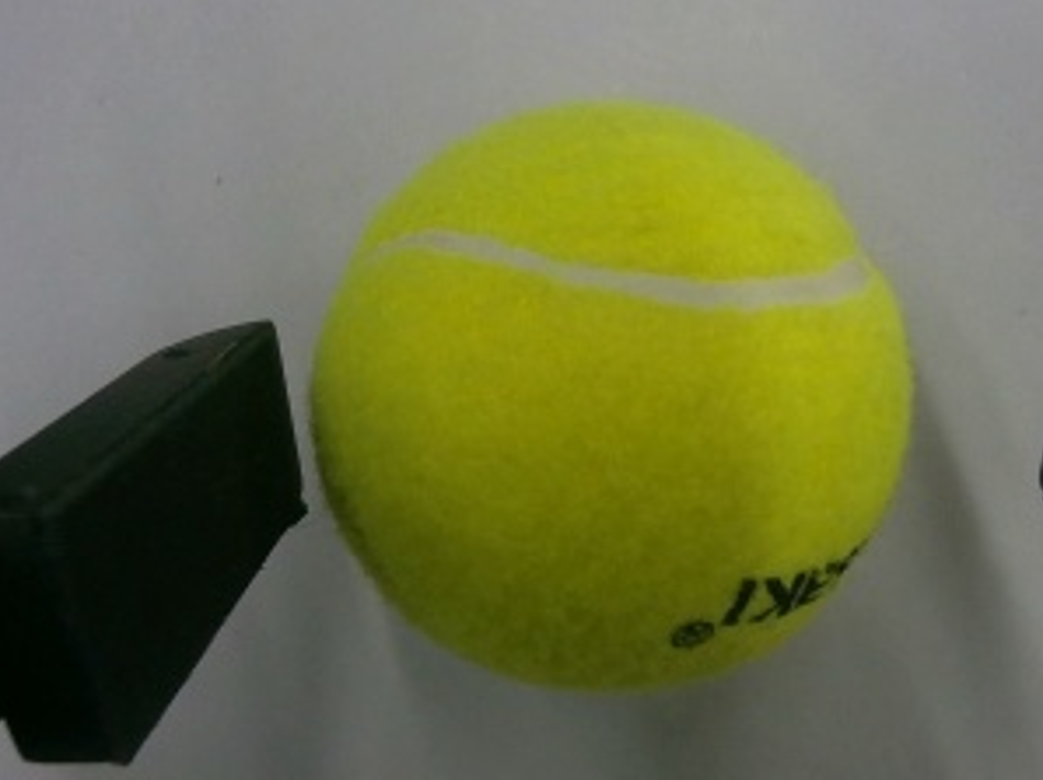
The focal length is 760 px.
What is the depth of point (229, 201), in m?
0.14
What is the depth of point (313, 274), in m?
0.13
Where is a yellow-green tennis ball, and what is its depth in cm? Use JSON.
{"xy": [614, 376], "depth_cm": 6.4}
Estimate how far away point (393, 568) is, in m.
0.07
